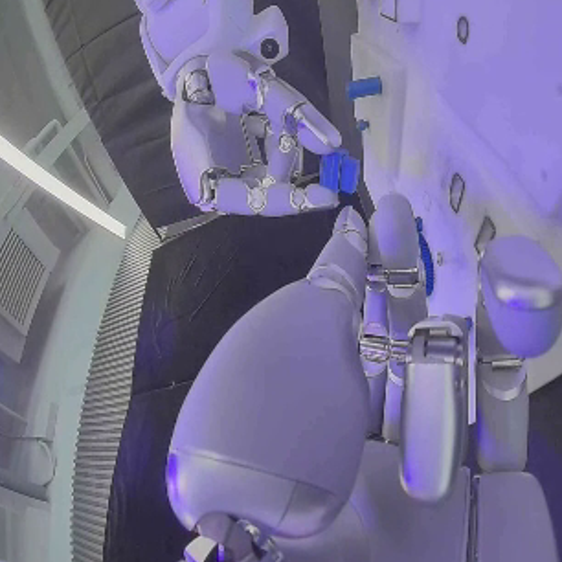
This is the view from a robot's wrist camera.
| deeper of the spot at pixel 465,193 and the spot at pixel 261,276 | The spot at pixel 261,276. |
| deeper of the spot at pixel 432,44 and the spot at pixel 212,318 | The spot at pixel 212,318. |
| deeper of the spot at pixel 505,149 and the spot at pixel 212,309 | The spot at pixel 212,309. |
